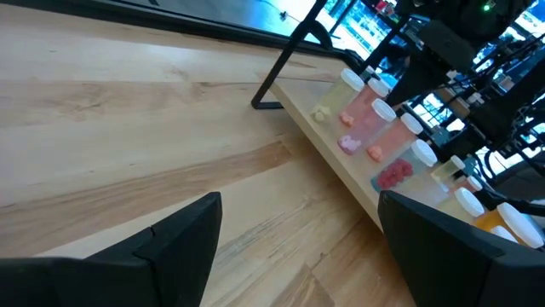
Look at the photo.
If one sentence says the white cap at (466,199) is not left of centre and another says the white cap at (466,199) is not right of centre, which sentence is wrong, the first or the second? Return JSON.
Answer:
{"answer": "the second"}
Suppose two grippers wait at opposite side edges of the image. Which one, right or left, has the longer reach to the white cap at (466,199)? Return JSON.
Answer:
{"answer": "left"}
